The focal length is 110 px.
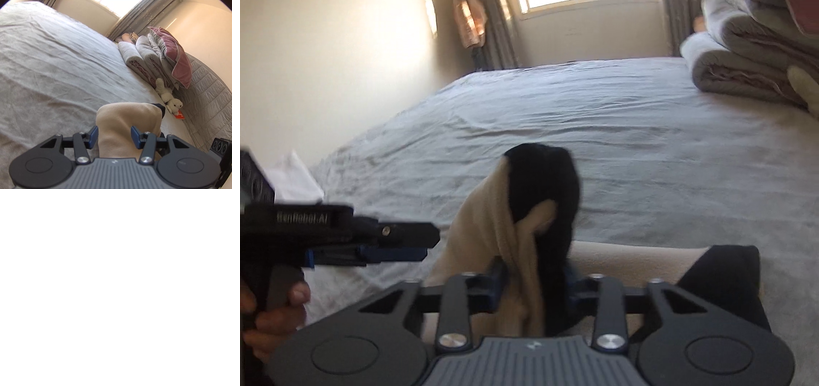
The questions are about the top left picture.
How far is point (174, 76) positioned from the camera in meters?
0.73

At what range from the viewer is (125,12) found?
5.794 feet

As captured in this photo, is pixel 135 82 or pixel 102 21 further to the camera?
pixel 102 21

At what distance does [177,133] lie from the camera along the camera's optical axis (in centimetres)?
57.6

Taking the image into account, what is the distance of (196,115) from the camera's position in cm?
80.2

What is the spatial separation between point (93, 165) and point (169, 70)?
0.90 meters

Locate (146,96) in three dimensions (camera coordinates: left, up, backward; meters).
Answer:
(-0.185, 0.035, -0.610)

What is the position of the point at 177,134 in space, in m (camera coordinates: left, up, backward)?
(-0.382, -0.195, -0.558)

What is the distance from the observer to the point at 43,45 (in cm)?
27.7

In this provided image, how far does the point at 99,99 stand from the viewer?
298mm

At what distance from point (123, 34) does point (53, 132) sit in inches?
98.78

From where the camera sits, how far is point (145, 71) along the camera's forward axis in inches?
34.02

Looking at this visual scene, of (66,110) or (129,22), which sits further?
(129,22)

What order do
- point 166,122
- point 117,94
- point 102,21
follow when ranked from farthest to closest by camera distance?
point 102,21, point 166,122, point 117,94

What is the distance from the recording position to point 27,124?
0.12 metres

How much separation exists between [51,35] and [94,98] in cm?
38.7

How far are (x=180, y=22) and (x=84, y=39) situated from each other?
208.8 centimetres

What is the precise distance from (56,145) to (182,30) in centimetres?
225.6

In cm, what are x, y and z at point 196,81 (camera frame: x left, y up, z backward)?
(-90.9, 23.3, -92.9)

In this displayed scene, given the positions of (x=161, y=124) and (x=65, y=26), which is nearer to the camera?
(x=161, y=124)

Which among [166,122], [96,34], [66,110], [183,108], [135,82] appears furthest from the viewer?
[96,34]

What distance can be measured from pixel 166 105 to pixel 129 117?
2.321ft

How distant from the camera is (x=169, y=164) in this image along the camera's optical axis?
0.165ft
